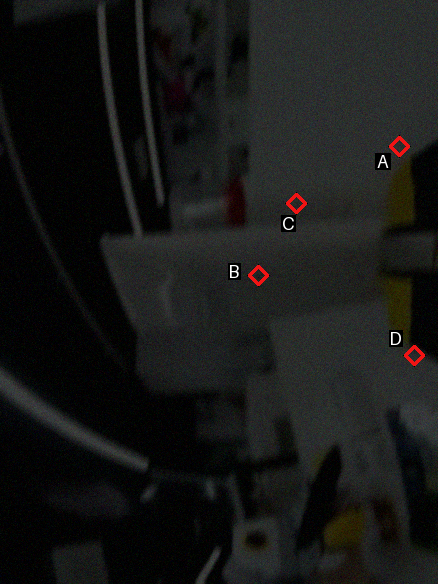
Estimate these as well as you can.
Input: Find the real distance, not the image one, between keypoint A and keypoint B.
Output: 15.3 cm
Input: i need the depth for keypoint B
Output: 12.5 cm
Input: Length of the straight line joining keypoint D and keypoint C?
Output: 14.7 cm
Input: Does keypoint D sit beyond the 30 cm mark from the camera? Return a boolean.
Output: false
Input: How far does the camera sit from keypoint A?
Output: 16.3 cm
